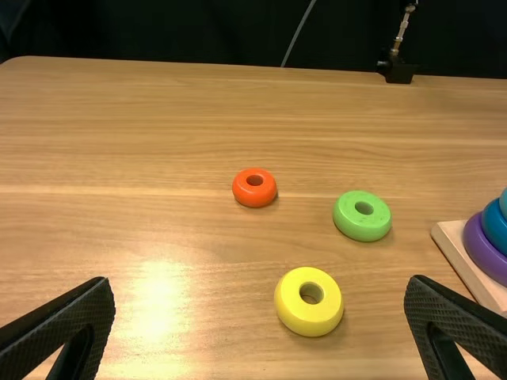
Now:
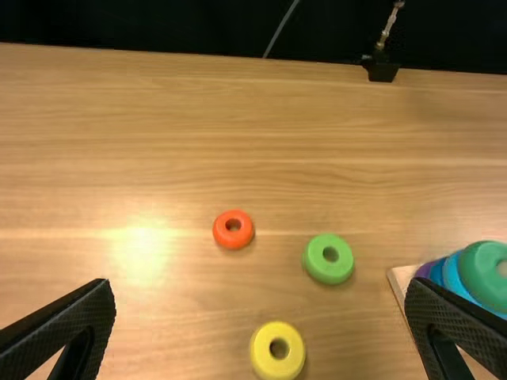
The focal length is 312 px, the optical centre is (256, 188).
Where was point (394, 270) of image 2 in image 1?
[440, 224]
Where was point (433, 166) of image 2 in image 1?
[464, 146]
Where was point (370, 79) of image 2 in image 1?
[387, 81]
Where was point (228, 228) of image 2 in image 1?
[249, 183]
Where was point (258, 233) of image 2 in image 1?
[281, 194]
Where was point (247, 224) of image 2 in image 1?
[270, 181]
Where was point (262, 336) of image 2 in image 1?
[291, 280]
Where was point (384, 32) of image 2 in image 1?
[397, 38]
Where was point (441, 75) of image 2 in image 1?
[458, 79]
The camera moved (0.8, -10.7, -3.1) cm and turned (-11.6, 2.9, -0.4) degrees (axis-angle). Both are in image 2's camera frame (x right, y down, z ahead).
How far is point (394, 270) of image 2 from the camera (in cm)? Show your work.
In image 1: (440, 224)
Lens distortion: small
Without the rotation = (440, 224) rotated by (11.6, -2.9, 0.4) degrees = (419, 162)
Disparity in y = 162 - 270 = -108 px
Pixels from centre = 162 - 188 = -26 px
Depth = (focal length * move down - pixels from centre * move ahead) / disparity = (312 * (-10.7) - (-26) * (-3.1)) / (-108) = (-3338.4 - 80.6) / (-108) = -3419 / (-108) = 31.7 cm
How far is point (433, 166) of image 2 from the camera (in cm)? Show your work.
In image 1: (464, 146)
Lens distortion: small
Without the rotation = (464, 146) rotated by (11.6, -2.9, 0.4) degrees = (452, 83)
Disparity in y = 83 - 166 = -83 px
Pixels from centre = 83 - 188 = -105 px
Depth = (focal length * move down - pixels from centre * move ahead) / disparity = (312 * (-10.7) - (-105) * (-3.1)) / (-83) = (-3338.4 - 325.5) / (-83) = -3663.9 / (-83) = 44.1 cm
